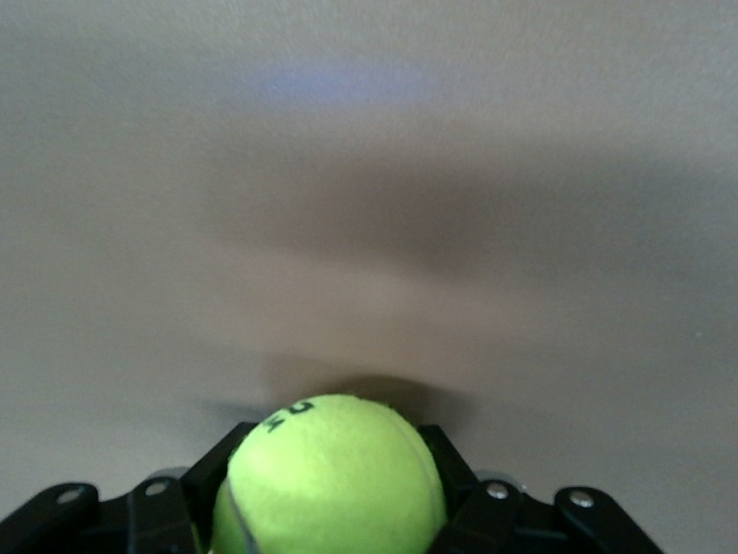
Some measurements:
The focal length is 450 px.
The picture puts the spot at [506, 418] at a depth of 14.8 centimeters.
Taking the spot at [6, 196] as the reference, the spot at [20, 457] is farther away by 4.3 centimeters.
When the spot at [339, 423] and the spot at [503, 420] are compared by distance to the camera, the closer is the spot at [339, 423].
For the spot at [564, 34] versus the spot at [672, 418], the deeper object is the spot at [672, 418].
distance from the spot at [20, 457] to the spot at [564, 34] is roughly 23.8 centimeters
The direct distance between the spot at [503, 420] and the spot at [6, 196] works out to 17.2 centimeters.
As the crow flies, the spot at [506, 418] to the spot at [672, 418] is 5.3 centimeters.
